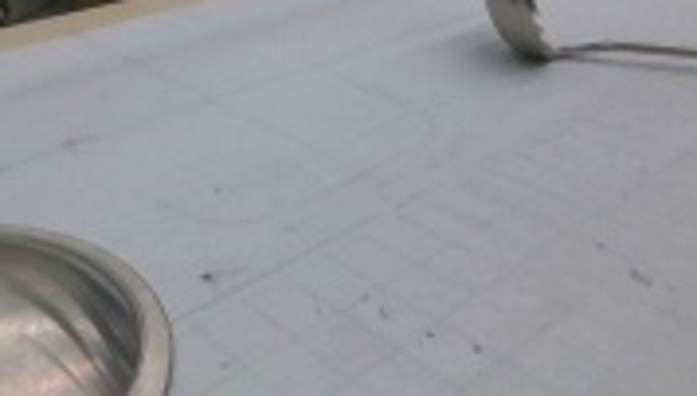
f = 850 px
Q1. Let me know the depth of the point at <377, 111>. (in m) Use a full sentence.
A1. Along the camera's viewing axis, the point at <377, 111> is 0.414 metres out.

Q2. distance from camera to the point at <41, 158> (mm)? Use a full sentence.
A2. The distance between the lens and the point at <41, 158> is 351 millimetres.

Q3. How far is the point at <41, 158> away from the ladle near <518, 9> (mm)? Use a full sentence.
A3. The ladle near <518, 9> lies at a distance from the point at <41, 158> of about 262 millimetres.

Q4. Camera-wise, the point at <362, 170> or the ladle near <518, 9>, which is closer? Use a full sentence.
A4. In the depth comparison of the point at <362, 170> and the ladle near <518, 9>, the closer one is the point at <362, 170>.

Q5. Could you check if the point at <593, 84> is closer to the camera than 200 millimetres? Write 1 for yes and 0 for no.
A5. 0

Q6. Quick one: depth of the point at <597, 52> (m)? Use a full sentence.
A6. The range from the camera to the point at <597, 52> is 0.509 metres.

